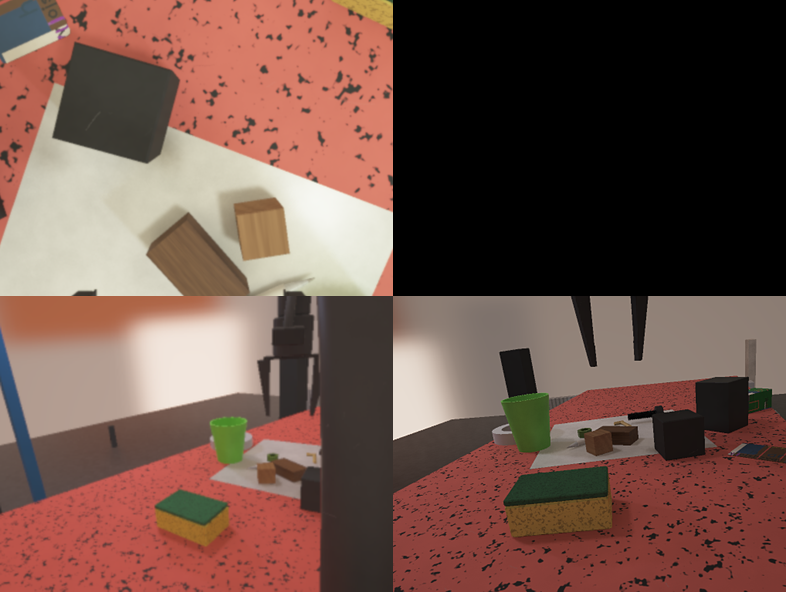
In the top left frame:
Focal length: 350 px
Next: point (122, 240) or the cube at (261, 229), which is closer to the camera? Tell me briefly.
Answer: That would be the cube at (261, 229).
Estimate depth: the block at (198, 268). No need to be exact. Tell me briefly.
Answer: Close to 0.24 m.
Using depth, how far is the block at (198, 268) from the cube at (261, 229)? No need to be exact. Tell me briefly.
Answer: Just about 0.05 m.
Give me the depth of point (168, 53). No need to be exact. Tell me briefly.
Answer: It's roughly 0.25 m from the lens.
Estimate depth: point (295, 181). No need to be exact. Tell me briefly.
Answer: The depth is 0.26 m.
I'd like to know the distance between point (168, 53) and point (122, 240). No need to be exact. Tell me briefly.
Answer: My estimate is 0.14 m.
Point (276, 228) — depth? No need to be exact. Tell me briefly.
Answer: Estimated at 0.23 m.
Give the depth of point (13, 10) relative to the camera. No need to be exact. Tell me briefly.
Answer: Somewhere near 0.26 m.
